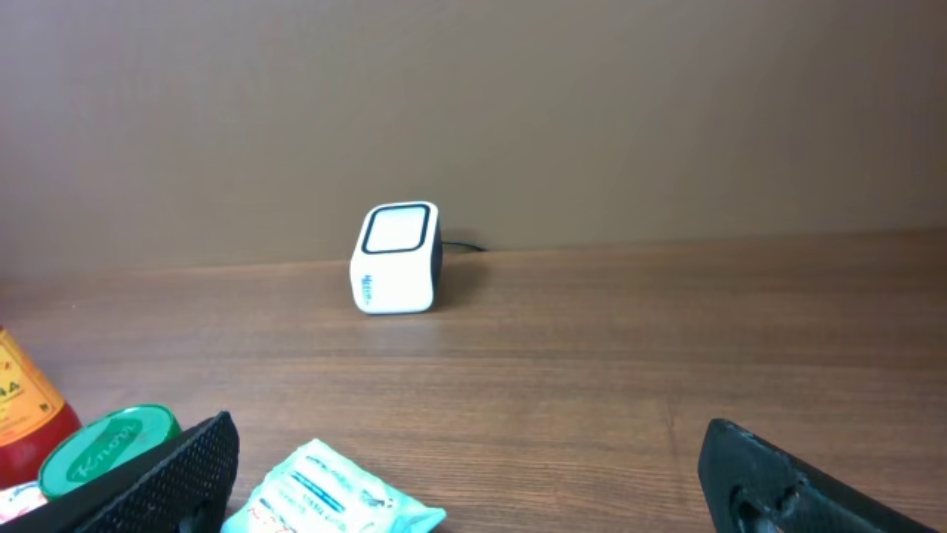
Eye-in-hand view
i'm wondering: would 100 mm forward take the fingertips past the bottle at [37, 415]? No
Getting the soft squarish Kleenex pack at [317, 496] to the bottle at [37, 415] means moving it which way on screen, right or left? Left
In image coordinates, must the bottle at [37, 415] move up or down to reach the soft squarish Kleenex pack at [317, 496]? Down
